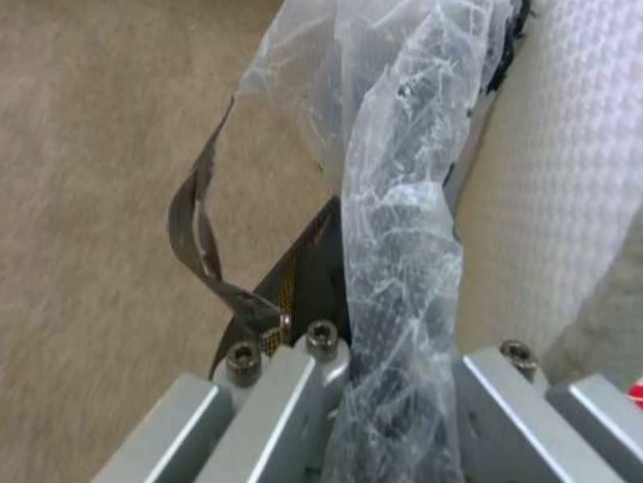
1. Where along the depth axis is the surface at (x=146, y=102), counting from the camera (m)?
about 0.596 metres
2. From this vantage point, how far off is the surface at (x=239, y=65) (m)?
about 0.700 metres
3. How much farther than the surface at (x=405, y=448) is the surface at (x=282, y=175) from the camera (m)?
about 0.529 metres
